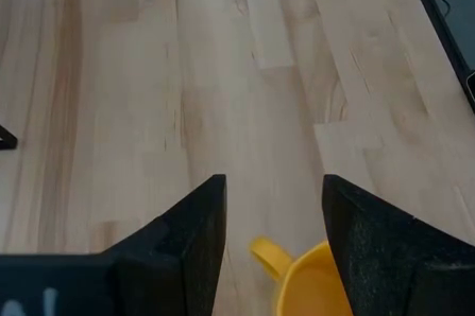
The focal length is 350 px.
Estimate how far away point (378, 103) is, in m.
0.398
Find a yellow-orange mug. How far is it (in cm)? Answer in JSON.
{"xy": [311, 300], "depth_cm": 29.4}
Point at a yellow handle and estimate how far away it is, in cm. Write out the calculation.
Position in the image: (275, 261)
Opposite edges: (254, 240), (286, 272)
Apparent size = √((286 − 254)² + (272 − 240)²) = 45 px
Actual size ≈ 3.3 cm
Depth = focal length × actual size ÷ apparent size = 350 × 3.3 ÷ 45 = 25.7 cm
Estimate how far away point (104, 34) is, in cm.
41.3
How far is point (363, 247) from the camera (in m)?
0.077
